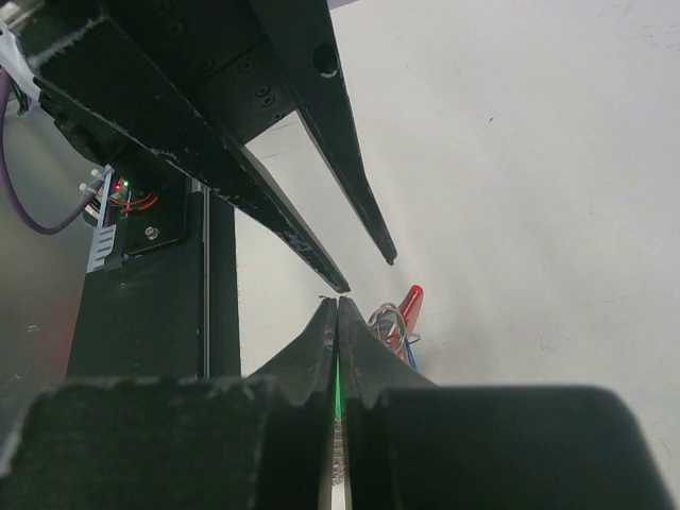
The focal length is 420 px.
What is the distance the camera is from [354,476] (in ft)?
0.205

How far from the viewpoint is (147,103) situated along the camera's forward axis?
0.342 ft

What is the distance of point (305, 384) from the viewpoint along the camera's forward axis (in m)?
0.077

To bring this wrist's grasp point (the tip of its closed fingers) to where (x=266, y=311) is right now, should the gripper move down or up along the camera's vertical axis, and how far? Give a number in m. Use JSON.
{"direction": "down", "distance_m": 0.027}

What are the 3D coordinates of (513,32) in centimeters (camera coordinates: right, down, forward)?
(19.4, -25.7, 46.2)

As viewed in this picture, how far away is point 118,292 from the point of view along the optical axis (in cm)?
40.0

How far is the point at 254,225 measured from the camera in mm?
409

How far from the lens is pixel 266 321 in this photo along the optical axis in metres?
0.352

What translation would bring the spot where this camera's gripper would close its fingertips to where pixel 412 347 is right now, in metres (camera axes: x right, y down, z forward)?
(0.055, 0.048, 0.162)

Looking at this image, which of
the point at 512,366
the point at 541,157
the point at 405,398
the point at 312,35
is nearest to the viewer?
the point at 405,398

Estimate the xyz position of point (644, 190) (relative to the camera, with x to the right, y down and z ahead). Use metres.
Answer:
(0.244, -0.056, 0.330)

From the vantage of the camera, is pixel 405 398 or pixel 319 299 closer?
pixel 405 398

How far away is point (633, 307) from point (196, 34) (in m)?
0.318

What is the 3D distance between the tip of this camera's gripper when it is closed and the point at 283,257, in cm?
23.8

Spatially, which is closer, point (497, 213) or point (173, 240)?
point (497, 213)

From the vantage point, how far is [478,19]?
48.8 cm

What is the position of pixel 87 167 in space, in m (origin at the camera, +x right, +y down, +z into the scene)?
(-0.324, -0.119, 0.525)

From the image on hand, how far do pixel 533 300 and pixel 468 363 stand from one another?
0.230ft

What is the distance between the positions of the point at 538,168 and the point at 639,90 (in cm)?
12.8

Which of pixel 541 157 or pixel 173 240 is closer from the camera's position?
pixel 541 157

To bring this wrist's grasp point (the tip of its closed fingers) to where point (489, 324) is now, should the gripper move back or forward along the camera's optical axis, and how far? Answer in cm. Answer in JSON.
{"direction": "forward", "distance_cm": 15.7}

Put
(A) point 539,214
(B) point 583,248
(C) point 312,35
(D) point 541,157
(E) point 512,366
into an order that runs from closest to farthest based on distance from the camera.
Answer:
(C) point 312,35
(E) point 512,366
(B) point 583,248
(A) point 539,214
(D) point 541,157

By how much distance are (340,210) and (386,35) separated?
10.66 inches

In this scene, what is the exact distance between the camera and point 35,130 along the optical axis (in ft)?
1.983

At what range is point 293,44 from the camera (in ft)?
0.357

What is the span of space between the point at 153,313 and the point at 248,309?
92 millimetres

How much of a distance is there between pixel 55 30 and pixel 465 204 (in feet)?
1.066
